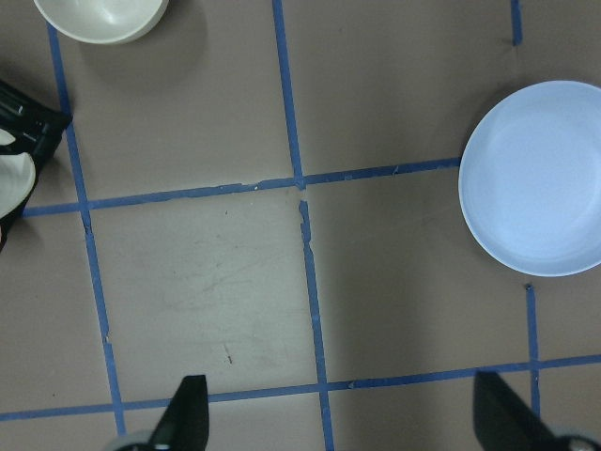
**Find the depth of point (x=132, y=93). I need it in cm. Leave out the unit.**
46.6

**What distance separates point (x=584, y=381) from the camera? I need it in cm. Leave out the unit.**
49.6

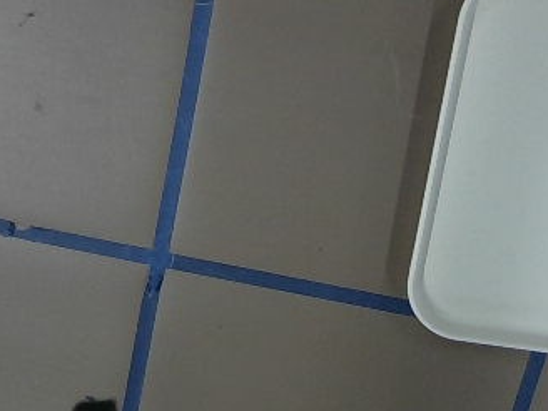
**Find the depth of point (x=545, y=393). I need it in cm. Leave out the unit.**
48.8

**What distance separates point (x=27, y=139) from the camera? I need it in cm. Leave out the unit.**
44.8

